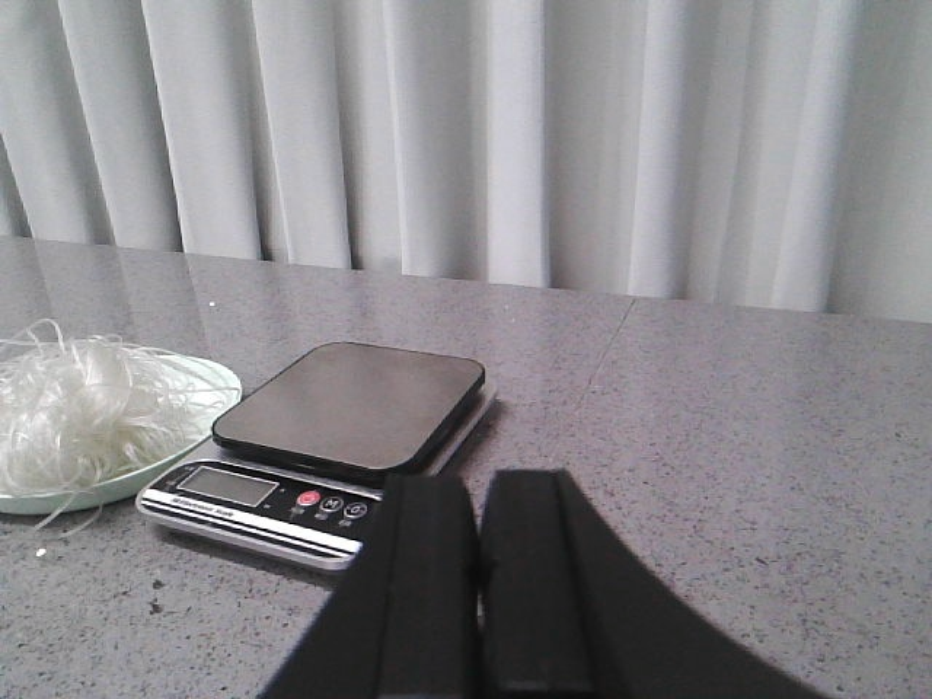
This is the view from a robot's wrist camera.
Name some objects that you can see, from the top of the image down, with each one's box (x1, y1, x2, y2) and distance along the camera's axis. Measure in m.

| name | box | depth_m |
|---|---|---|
| white curtain | [0, 0, 932, 320] | 0.634 |
| white noodle bundle | [0, 319, 237, 495] | 0.405 |
| black digital scale | [135, 342, 495, 571] | 0.407 |
| light green plate | [0, 355, 242, 514] | 0.415 |

